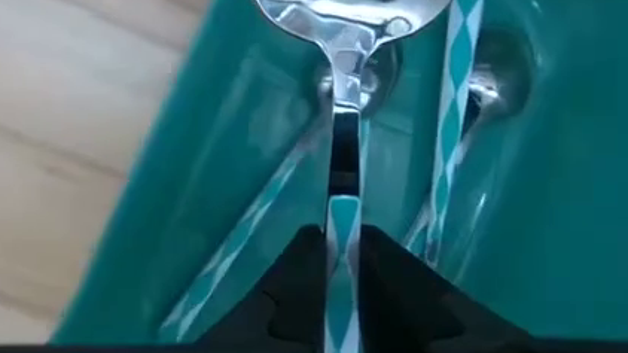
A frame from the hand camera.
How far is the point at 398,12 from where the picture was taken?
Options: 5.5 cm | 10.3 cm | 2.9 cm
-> 10.3 cm
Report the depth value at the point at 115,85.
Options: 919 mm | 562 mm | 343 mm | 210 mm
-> 210 mm
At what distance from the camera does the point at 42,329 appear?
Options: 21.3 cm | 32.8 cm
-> 21.3 cm
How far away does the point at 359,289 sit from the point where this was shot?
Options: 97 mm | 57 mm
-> 97 mm
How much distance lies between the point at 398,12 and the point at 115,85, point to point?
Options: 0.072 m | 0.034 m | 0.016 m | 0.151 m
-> 0.151 m
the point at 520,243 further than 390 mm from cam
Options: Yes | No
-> No
